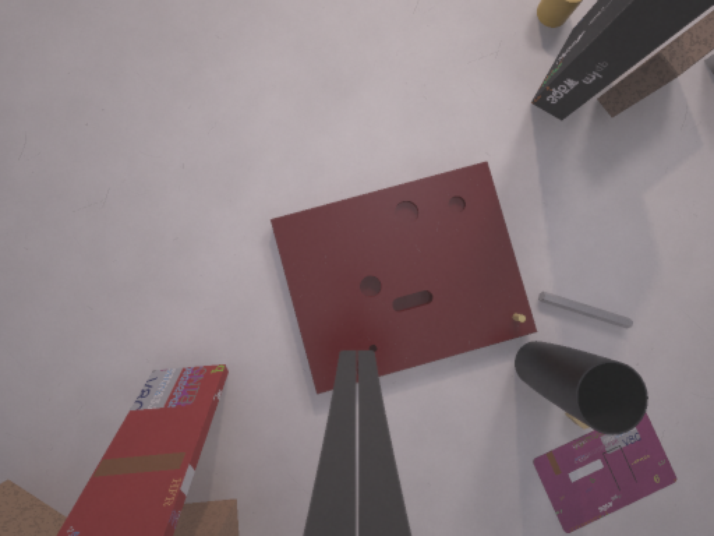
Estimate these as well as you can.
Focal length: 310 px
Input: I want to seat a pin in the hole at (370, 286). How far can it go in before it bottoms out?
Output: about 6 mm
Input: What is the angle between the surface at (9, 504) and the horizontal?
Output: about 90°
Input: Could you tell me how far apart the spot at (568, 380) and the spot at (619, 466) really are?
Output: about 118 mm
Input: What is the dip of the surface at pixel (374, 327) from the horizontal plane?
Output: about 0°
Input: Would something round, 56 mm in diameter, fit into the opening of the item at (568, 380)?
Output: nope
